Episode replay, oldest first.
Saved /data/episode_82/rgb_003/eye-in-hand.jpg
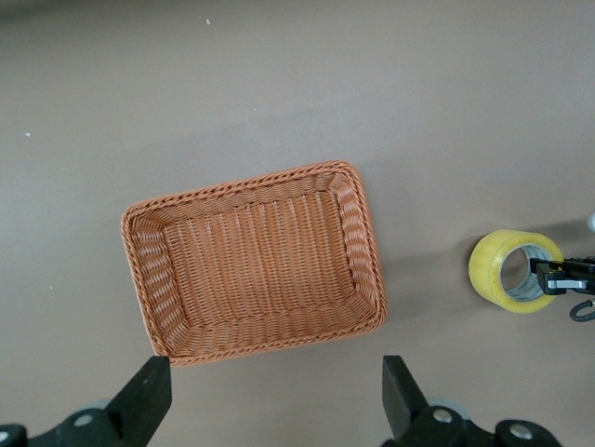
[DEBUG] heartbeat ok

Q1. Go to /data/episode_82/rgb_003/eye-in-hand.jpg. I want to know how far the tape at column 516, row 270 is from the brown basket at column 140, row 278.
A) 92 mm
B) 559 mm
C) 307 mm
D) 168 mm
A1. B

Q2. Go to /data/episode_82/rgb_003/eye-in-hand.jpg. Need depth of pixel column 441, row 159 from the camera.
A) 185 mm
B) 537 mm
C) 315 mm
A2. B

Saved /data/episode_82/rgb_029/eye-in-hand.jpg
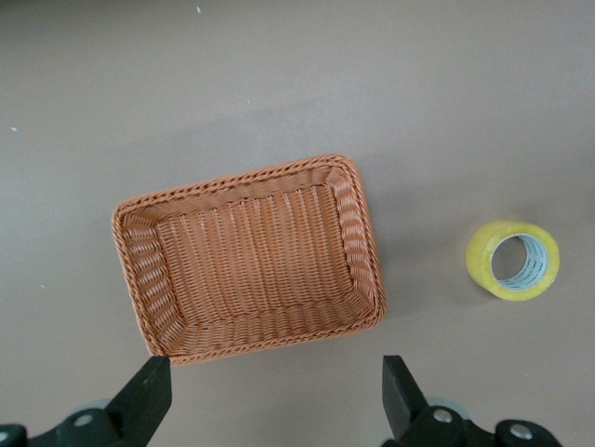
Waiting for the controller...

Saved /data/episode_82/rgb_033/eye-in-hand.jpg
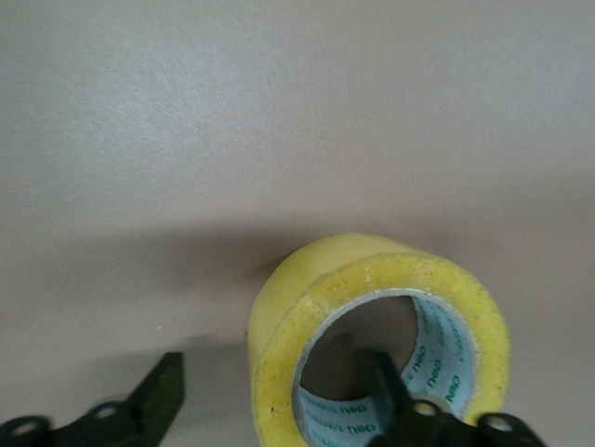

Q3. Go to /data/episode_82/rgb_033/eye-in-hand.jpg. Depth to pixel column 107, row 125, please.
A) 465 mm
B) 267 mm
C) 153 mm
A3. C

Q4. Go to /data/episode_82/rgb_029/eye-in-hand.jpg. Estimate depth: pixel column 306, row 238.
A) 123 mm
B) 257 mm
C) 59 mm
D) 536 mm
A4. D

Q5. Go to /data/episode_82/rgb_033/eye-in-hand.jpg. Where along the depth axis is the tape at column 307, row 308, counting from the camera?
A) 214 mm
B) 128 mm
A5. B

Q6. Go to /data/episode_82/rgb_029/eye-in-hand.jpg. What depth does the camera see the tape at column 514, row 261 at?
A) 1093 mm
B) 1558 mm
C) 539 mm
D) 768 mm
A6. C

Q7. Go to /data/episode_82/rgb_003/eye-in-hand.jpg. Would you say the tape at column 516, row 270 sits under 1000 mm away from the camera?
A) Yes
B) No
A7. A

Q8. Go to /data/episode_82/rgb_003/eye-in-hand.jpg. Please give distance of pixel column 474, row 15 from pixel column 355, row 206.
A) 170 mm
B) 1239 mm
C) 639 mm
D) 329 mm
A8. D

